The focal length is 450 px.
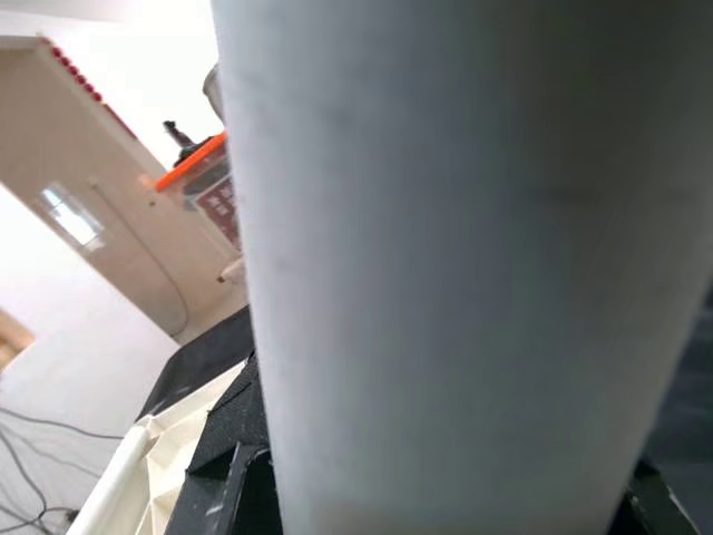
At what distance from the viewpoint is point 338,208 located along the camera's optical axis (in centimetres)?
4.2

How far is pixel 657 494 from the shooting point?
0.203 ft

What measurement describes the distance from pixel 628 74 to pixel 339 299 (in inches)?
1.22

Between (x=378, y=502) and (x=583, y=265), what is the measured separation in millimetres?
38

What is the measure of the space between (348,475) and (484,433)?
0.059ft

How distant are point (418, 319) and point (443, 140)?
0.017m

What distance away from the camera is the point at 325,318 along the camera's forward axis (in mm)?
47

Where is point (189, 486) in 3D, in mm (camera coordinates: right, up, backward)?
(-24, -31, -63)

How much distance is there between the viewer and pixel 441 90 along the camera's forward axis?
1.37 inches

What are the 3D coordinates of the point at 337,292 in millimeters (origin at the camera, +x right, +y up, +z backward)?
(-2, -3, -45)

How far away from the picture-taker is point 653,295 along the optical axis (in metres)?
0.044

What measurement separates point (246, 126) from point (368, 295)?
2.1 cm

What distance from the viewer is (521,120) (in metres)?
0.035

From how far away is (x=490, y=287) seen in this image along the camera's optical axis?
0.135 ft

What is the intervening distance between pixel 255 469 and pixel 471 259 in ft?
0.147

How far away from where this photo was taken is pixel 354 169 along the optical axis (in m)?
0.039

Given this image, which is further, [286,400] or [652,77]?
[286,400]

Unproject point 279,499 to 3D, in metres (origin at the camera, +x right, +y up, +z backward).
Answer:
(-0.012, -0.034, -0.065)

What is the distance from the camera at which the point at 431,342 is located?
0.145 ft
